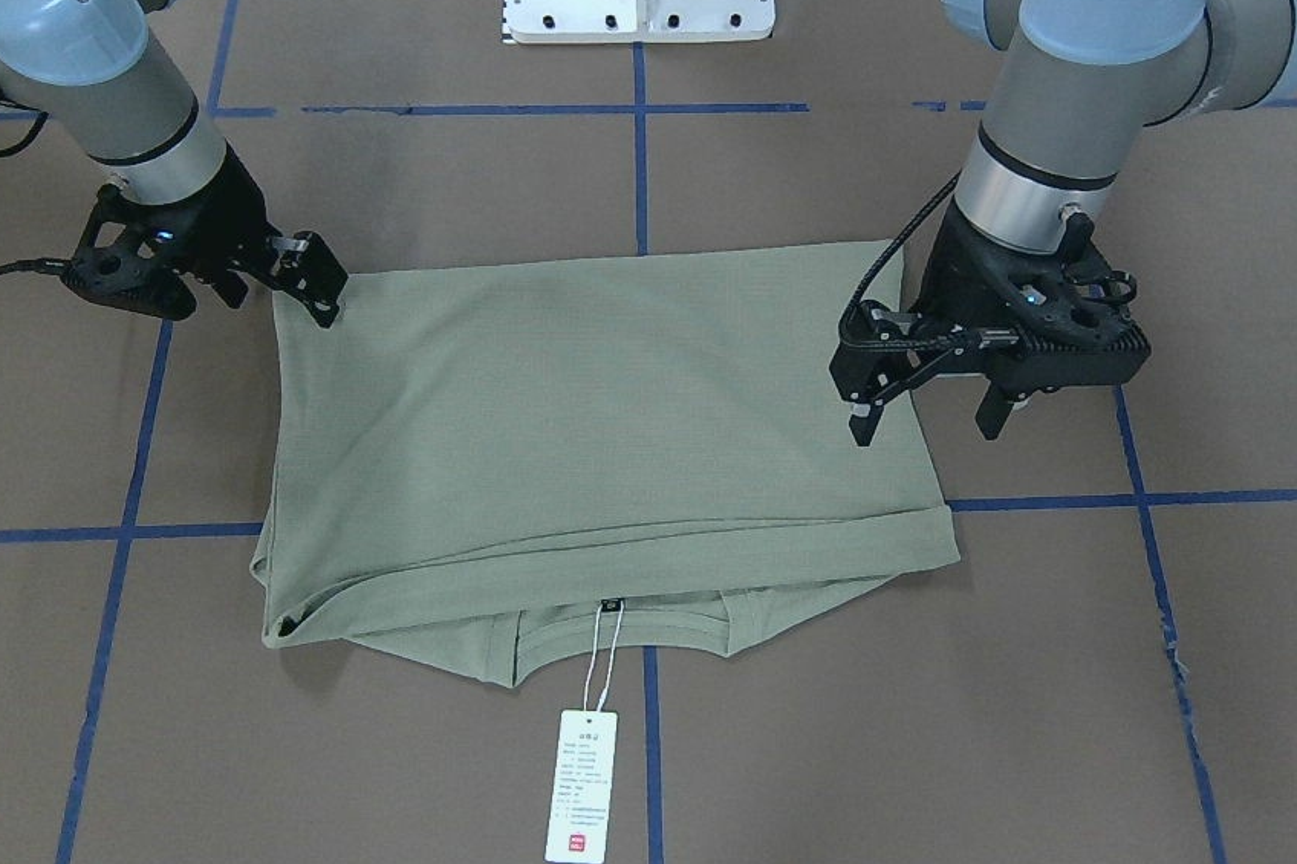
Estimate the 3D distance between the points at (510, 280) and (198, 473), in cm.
28.9
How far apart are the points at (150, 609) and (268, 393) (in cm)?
18.5
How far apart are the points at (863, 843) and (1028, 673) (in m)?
0.178
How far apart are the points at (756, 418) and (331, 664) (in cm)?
37.4
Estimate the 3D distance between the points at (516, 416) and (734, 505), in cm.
19.3
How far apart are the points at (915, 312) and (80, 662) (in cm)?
64.9
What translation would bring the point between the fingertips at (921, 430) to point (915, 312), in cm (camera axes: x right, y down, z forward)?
-1.7, -7.3, -7.2
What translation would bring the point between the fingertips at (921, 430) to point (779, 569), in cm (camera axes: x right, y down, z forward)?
-8.6, 11.4, 12.4
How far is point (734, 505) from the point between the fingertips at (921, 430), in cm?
19.9
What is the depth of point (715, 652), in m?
0.785
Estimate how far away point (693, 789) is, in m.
0.750
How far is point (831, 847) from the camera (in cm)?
73.7
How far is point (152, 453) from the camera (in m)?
0.839
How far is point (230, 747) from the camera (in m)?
0.751
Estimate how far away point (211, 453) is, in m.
0.842
